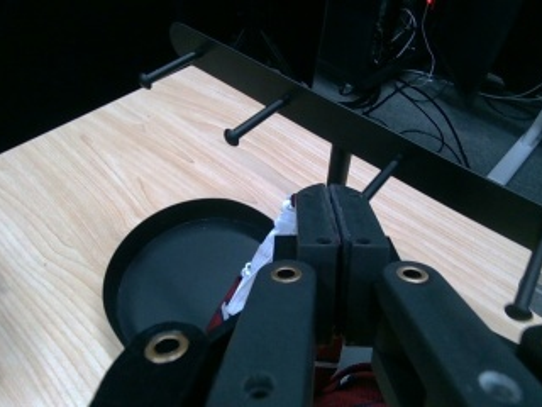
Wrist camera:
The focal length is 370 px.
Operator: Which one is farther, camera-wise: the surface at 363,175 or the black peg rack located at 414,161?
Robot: The surface at 363,175 is further away.
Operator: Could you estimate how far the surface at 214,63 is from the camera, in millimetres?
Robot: 215 millimetres.
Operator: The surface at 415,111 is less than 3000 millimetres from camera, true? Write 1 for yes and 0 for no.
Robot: 1
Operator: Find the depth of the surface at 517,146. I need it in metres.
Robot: I'd say 1.402 metres.
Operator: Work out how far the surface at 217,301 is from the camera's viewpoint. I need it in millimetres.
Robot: Estimated at 317 millimetres.
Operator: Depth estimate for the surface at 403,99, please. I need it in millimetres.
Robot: Looks like 1687 millimetres.
